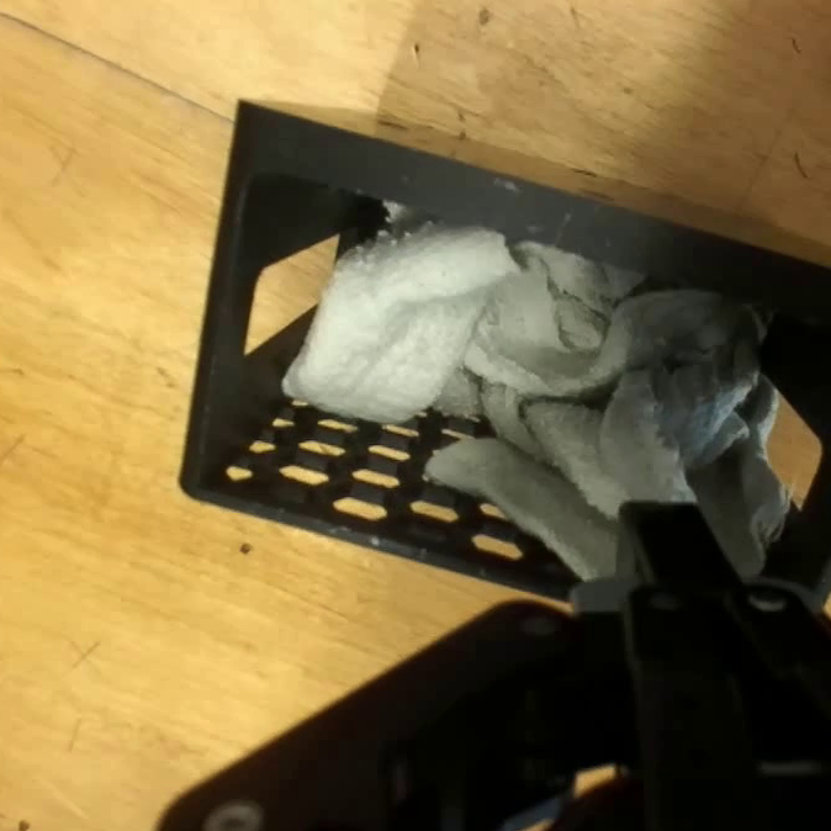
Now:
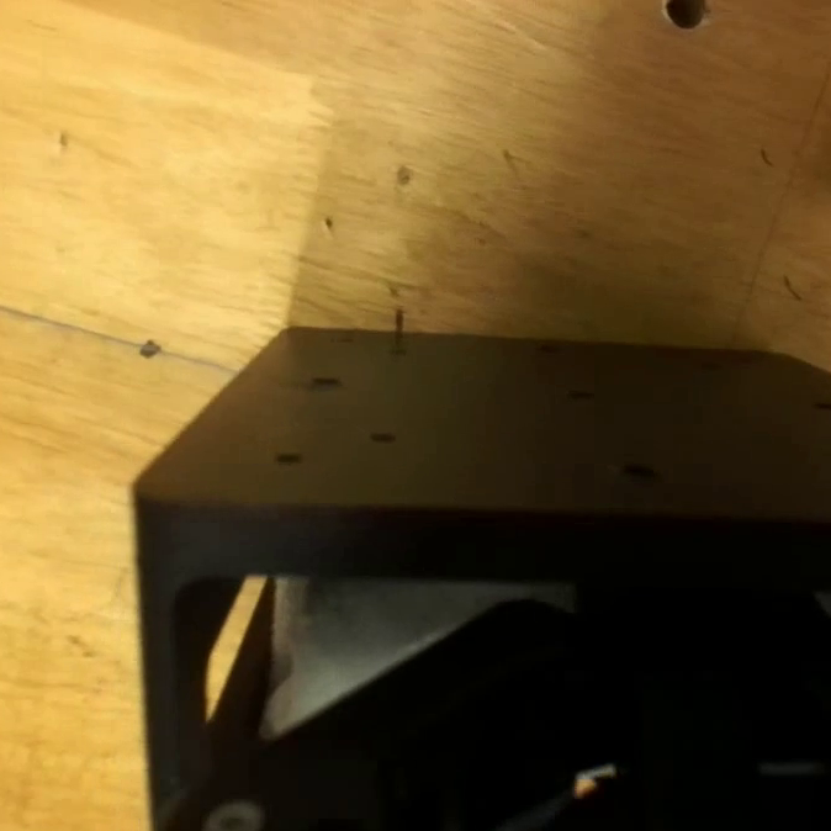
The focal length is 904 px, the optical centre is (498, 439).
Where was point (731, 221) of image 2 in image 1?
[757, 98]
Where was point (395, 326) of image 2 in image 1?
[458, 138]
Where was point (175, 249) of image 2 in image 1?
[290, 53]
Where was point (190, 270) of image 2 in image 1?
[299, 72]
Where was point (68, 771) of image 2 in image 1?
[140, 481]
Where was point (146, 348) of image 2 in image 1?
hidden
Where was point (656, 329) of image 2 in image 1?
[677, 185]
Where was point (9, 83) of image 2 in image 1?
out of view
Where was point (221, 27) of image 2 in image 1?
out of view
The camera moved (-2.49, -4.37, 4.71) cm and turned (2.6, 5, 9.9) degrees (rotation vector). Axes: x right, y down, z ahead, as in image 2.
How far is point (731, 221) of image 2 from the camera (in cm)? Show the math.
Same point in image 1: (757, 98)
Lens distortion: small
Without the rotation = (757, 98) rotated by (-2.6, -5, -9.9) degrees = (614, 118)
Disparity in x = 614 - 731 = -117 px
Pixels from centre = 614 - 498 = 116 px
Depth = (focal length * move right - pixels from centre * move ahead) / disparity = (904 * (-2.49) - 116 * 4.71) / (-117) = (-2250.96 - 546.36) / (-117) = -2797.32 / (-117) = 23.9 cm
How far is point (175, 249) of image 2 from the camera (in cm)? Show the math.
Same point in image 1: (290, 53)
Lens distortion: small
Without the rotation = (290, 53) rotated by (-2.6, -5, -9.9) degrees = (149, 139)
Disparity in y = 139 - 249 = -110 px
Pixels from centre = 139 - 439 = -300 px
Depth = (focal length * move down - pixels from centre * move ahead) / disparity = (904 * (-4.37) - (-300) * 4.71) / (-110) = (-3950.48 - (-1413)) / (-110) = -2537.48 / (-110) = 23.1 cm
